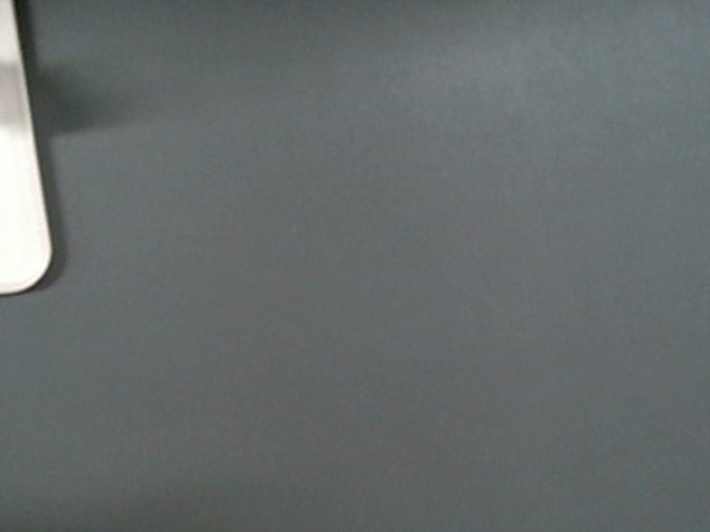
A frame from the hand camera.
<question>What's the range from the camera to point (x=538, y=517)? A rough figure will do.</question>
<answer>The camera sees point (x=538, y=517) at a depth of 24 in.</answer>
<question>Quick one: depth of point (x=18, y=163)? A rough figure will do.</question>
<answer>From the look of it, point (x=18, y=163) is 23 in from the camera.</answer>
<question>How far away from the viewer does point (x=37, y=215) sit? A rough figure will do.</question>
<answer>Point (x=37, y=215) has a depth from the camera of 23 in.</answer>
